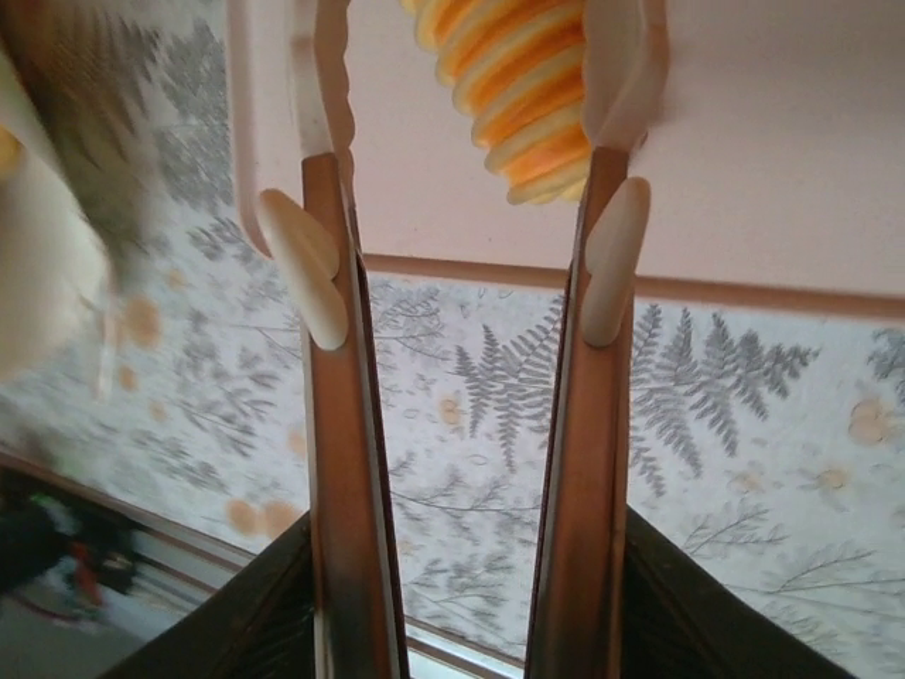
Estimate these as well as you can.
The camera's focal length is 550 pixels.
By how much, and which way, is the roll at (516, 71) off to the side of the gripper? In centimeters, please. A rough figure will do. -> right 2 centimeters
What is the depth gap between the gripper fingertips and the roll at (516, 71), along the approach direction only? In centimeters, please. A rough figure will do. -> 15 centimeters
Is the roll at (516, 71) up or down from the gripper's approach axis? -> up
